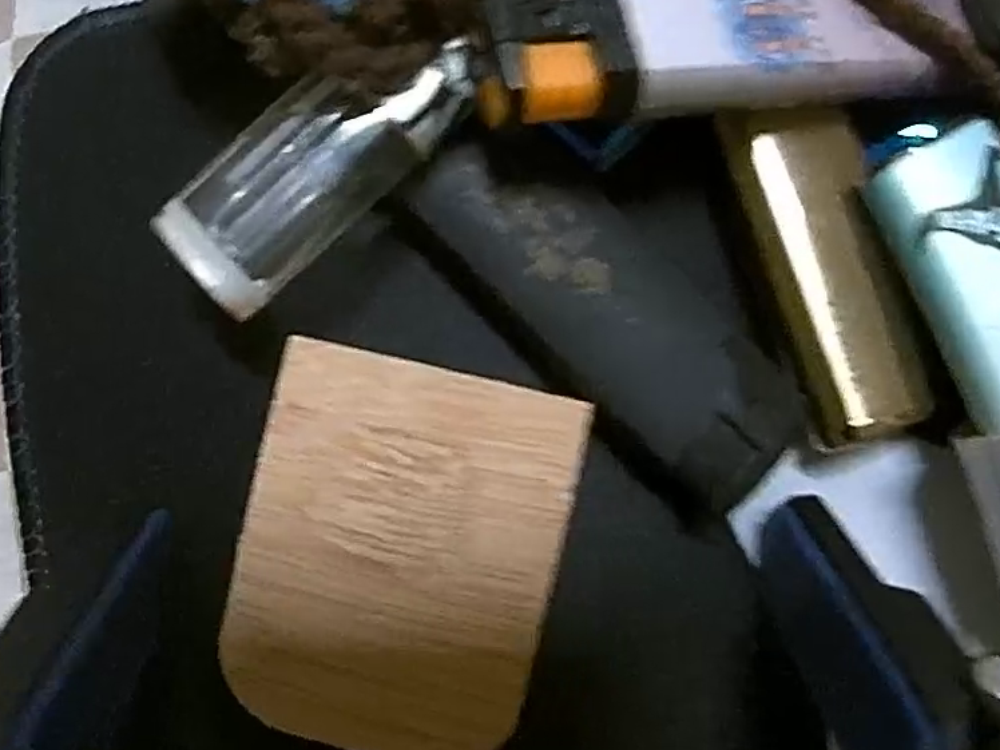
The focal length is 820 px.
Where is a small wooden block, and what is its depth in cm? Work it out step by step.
Location: (408, 491)
Edges: (244, 521), (548, 596)
Apparent size = sqrt((548 - 244)^2 + (596 - 521)^2) = 313 px
Physical size ≈ 3.9 cm
Depth = focal length * physical size / apparent size = 820 * 3.9 / 313 = 10.2 cm
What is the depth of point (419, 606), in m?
0.095
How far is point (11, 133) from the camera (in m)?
0.117
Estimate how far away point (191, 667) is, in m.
0.101
